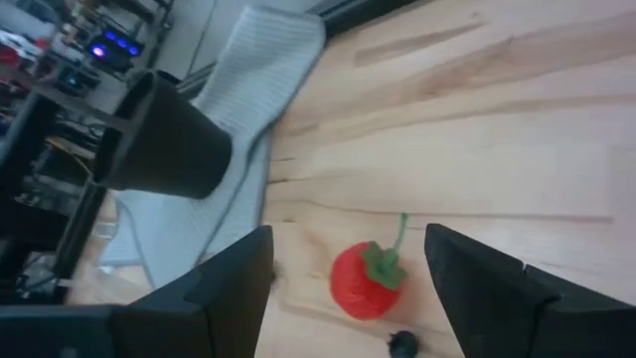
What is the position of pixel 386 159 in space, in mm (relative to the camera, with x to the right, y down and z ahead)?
(46, -14, 219)

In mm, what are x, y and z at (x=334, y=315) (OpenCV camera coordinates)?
(10, 84, 202)

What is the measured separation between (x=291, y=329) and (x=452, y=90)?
18.9 centimetres

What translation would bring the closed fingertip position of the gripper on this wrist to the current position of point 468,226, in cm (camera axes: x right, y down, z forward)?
(6.8, 0.6, 6.1)

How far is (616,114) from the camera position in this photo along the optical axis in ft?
0.477

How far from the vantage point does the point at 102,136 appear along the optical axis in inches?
13.50

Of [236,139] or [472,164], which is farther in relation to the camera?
[236,139]

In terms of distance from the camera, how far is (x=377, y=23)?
277 mm

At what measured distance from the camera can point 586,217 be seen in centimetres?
13.9

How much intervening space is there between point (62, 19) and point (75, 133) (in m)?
3.943

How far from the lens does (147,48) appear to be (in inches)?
168.14

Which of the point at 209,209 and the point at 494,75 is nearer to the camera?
the point at 494,75

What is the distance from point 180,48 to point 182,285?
4.260m

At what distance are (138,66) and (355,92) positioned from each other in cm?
483.3

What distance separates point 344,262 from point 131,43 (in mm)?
5003

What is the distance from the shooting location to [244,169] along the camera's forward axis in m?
0.317

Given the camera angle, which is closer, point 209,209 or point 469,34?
point 469,34

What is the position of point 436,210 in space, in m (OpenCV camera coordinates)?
(0.067, 0.017, 0.184)

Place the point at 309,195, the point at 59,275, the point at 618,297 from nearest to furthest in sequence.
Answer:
1. the point at 618,297
2. the point at 309,195
3. the point at 59,275

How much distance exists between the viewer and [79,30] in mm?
4023

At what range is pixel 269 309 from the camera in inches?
9.35

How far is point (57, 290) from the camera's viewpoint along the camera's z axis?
53.5 centimetres

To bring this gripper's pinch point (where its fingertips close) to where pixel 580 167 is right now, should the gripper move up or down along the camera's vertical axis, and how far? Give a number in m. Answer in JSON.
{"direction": "up", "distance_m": 0.024}

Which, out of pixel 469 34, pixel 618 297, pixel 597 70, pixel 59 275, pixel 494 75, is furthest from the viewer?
pixel 59 275

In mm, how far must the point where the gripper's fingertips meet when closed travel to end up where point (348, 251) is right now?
70

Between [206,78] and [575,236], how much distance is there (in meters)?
0.452

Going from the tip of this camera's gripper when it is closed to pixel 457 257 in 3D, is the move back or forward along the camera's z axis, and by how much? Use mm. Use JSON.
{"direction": "back", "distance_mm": 25}
